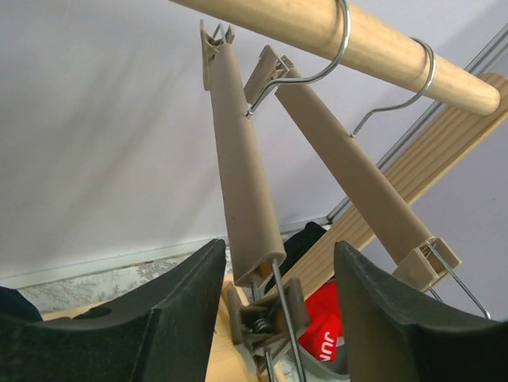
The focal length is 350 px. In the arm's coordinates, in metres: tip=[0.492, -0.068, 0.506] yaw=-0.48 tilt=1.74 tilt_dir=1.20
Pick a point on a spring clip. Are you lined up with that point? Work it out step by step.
Spring clip: at (264, 314)
Going straight down, the gripper lands at: (278, 244)
Gap right in the picture: about 0.007 m (as if seen from straight overhead; perspective puts the point's pixel left of the landing spot)
Gap up in the picture: about -0.019 m
Picture right, in the arm's axes = (cos(yaw), sin(yaw)) = (cos(-0.48), sin(-0.48)) = (0.887, -0.462)
Picture up, in the arm's axes = (-sin(yaw), cos(yaw)) = (0.462, 0.887)
Move = gap right * picture right + gap up * picture up = 0.007 * (0.887, -0.462) + (-0.019) * (0.462, 0.887) = (-0.003, -0.020) m
New position = tip + move = (0.492, -0.068) + (-0.003, -0.020) = (0.489, -0.088) m
Length of the move = sqrt((-0.003)^2 + (-0.020)^2) = 0.02022 m
Lined up (within 0.02 m)? 0.02022 >= 0.02, so no
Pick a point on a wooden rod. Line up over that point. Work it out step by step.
Wooden rod: at (308, 26)
Going straight down, the gripper lands at: (278, 244)
Gap right in the picture: about -0.028 m (as if seen from straight overhead; perspective puts the point's pixel right of the landing spot)
Gap up in the picture: about 0.054 m
Picture right, in the arm's axes = (cos(yaw), sin(yaw)) = (cos(-0.48), sin(-0.48)) = (0.887, -0.462)
Picture up, in the arm's axes = (-sin(yaw), cos(yaw)) = (0.462, 0.887)
Move = gap right * picture right + gap up * picture up = -0.028 * (0.887, -0.462) + 0.054 * (0.462, 0.887) = (0.000, 0.061) m
New position = tip + move = (0.492, -0.068) + (0.000, 0.061) = (0.492, -0.007) m
Length of the move = sqrt(0.000^2 + 0.061^2) = 0.061 m
Lined up before the move (within 0.02 m)? 0.061 >= 0.02, so no
